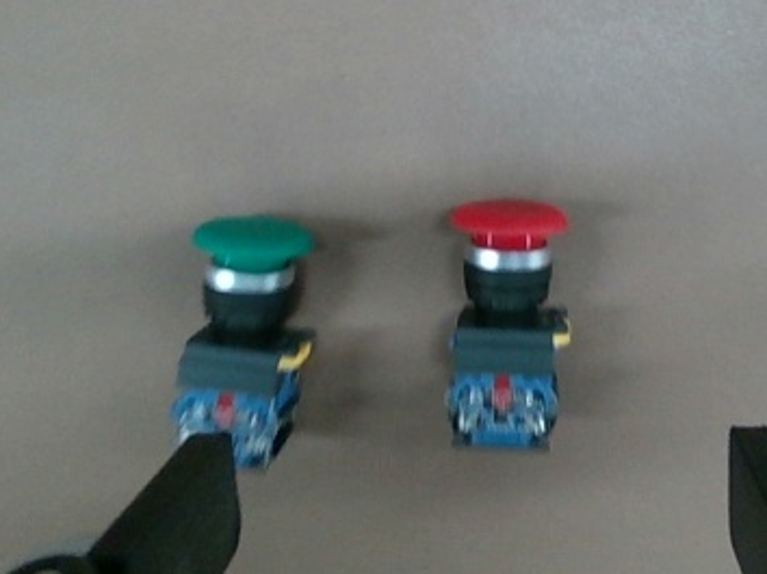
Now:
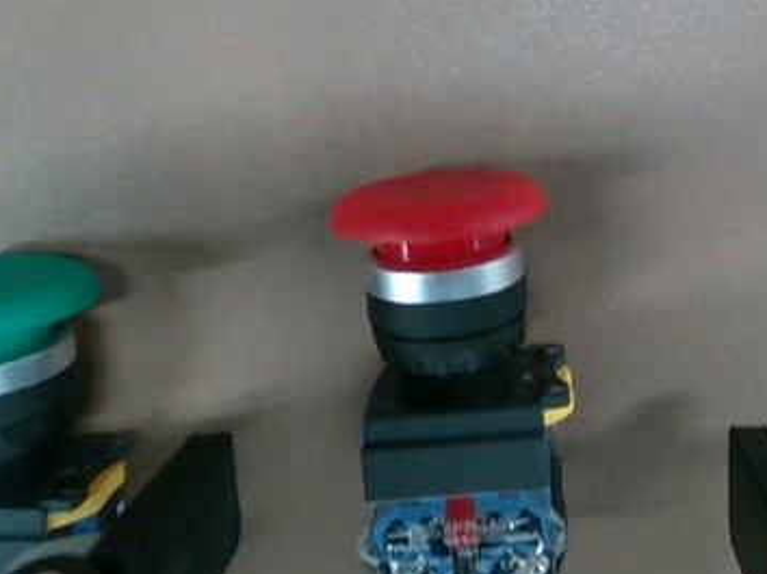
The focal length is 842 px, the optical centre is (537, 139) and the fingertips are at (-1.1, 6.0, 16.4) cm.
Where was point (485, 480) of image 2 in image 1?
[517, 369]
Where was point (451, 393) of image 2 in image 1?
[505, 319]
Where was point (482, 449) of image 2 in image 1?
[518, 352]
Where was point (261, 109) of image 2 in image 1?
[409, 154]
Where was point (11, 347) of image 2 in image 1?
[268, 266]
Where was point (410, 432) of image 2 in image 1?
[480, 337]
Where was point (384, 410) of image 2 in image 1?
[466, 324]
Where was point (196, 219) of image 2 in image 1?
[364, 211]
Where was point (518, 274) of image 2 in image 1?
[548, 260]
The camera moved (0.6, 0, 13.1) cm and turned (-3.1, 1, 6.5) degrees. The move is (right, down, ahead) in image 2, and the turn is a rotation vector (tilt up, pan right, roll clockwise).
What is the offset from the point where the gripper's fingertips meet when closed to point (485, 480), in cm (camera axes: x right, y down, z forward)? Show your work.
Match in image 1: (517, 369)
Lens distortion: small
With the camera's turn undone = (517, 369) rotated by (3.1, -1, -6.5) degrees = (526, 322)
Disparity in y = 322 - 480 = -158 px
Pixels from centre = 322 - 139 = 183 px
Depth = (focal length · move down - pixels from centre · move ahead) / disparity = (842 · 0 - 183 · 13.1) / (-158) = (0 - 2397.3) / (-158) = -2397.3 / (-158) = 15.2 cm
Right of the camera = (x - centre x) · depth / focal length = (485 - 537) · 15.2 / 842 = -0.9 cm
Down from the camera = (y - centre y) · depth / focal length = (480 - 139) · 15.2 / 842 = 6.2 cm
Offset = (right, down, depth) - fingertips = (-0.9, 6.2, 15.2) - (-1.1, 6.0, 16.4) = (0.2, 0.2, -1.2) cm
Would the fingertips close on that exact spot? yes
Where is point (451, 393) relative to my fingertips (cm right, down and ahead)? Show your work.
Match in image 1: (505, 319)
Lens distortion: small
With the camera's turn undone = (505, 319) rotated by (3.1, -1, -6.5) degrees = (509, 275)
Disparity in y = 275 - 393 = -118 px
Pixels from centre = 275 - 139 = 136 px
Depth = (focal length · move down - pixels from centre · move ahead) / disparity = (842 · 0 - 136 · 13.1) / (-118) = (0 - 1781.6) / (-118) = -1781.6 / (-118) = 15.1 cm
Right of the camera = (x - centre x) · depth / focal length = (451 - 537) · 15.1 / 842 = -1.5 cm
Down from the camera = (y - centre y) · depth / focal length = (393 - 139) · 15.1 / 842 = 4.6 cm
Offset = (right, down, depth) - fingertips = (-1.5, 4.6, 15.1) - (-1.1, 6.0, 16.4) = (-0.4, -1.4, -1.3) cm
Would the fingertips close on that exact spot? maybe
